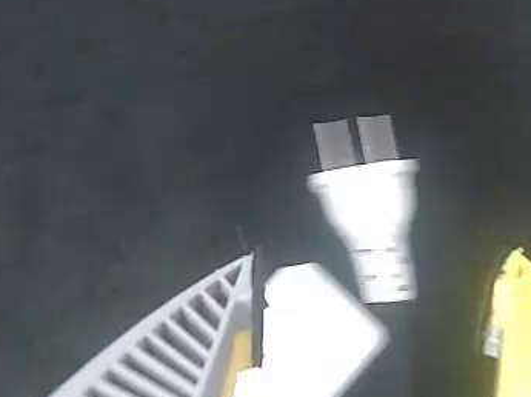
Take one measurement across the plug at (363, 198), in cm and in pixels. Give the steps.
Physical span ≈ 5.7 cm
Edges: (363, 117), (363, 297)
Span in the image = 297 - 117 = 180 px
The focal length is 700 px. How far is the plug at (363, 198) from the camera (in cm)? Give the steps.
Depth = focal length × physical span / span in the image = 700 × 5.7 / 180 = 22.2 cm
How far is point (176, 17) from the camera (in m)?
0.23
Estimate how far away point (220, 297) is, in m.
0.12
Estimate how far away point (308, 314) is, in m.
0.20
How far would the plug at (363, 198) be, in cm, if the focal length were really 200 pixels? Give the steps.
Depth = focal length × physical span / span in the image = 200 × 5.7 / 180 = 6.3 cm
